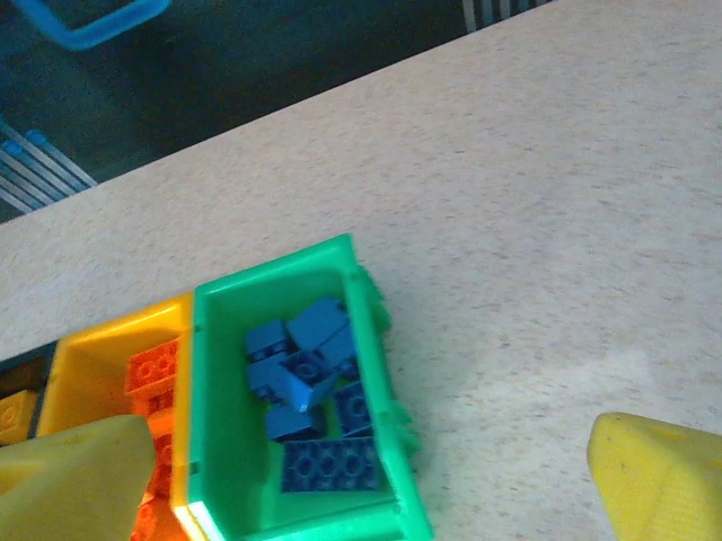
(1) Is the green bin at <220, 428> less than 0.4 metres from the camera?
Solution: yes
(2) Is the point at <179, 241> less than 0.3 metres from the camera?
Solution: no
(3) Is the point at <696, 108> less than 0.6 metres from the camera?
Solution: yes
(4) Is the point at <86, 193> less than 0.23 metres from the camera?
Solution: no
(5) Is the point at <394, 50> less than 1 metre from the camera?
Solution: yes
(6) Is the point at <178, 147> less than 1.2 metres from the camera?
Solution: yes
